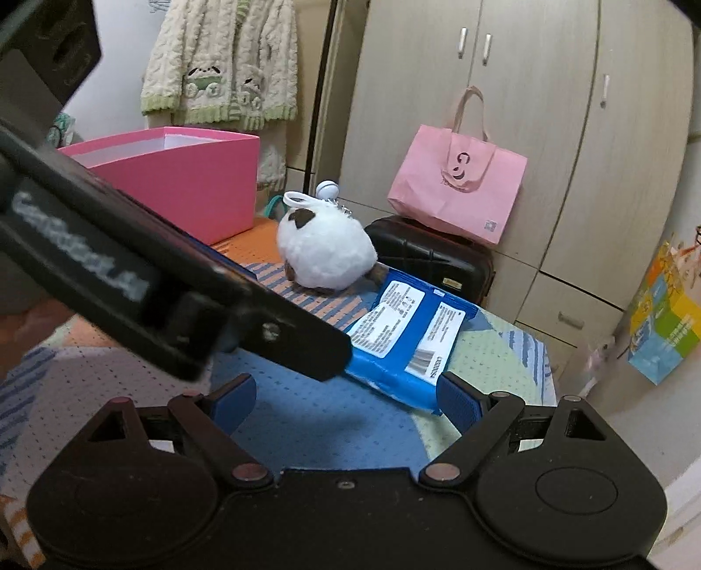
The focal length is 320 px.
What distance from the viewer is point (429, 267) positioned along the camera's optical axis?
30.89 inches

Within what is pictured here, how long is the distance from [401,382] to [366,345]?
0.113 feet

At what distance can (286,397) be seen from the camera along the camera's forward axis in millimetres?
185

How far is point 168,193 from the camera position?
9.61 inches

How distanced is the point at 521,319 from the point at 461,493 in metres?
1.055

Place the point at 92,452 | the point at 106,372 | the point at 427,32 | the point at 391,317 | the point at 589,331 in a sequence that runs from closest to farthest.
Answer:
the point at 92,452
the point at 106,372
the point at 391,317
the point at 427,32
the point at 589,331

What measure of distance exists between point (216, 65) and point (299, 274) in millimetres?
944

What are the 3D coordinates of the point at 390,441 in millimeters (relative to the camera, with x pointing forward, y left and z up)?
(171, -25, -76)

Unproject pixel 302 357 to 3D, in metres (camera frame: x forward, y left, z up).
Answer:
(0.103, 0.014, -0.016)

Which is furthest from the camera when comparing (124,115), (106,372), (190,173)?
(124,115)

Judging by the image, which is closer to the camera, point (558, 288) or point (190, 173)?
point (190, 173)

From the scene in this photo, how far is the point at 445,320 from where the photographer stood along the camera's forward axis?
0.241 meters

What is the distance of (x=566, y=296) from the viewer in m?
0.842

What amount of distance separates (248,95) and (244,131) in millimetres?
166

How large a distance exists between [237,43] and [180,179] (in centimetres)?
93.5

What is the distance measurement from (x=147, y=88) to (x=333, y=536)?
43.09 inches

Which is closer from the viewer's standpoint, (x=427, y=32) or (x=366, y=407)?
(x=366, y=407)

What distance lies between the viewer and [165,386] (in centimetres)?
17.3

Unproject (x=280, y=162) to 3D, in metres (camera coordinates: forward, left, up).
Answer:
(1.205, 0.261, 0.574)

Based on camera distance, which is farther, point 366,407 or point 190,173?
point 190,173

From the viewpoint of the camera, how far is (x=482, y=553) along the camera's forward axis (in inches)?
1.40

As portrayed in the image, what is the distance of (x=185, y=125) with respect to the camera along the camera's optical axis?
0.843m

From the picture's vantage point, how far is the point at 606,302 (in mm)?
776
